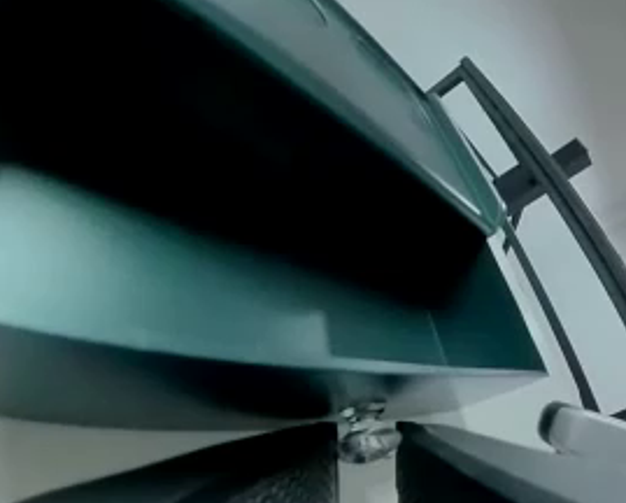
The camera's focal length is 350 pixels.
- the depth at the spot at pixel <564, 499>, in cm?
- Around 4.9 cm.
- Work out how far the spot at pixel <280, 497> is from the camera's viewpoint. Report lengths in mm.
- Around 79 mm.
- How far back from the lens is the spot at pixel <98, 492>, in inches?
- Around 2.3 in.
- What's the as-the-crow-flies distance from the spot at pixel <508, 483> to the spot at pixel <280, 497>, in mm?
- Around 55 mm.
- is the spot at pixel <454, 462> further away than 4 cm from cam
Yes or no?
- Yes.
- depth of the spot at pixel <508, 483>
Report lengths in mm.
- Around 59 mm.
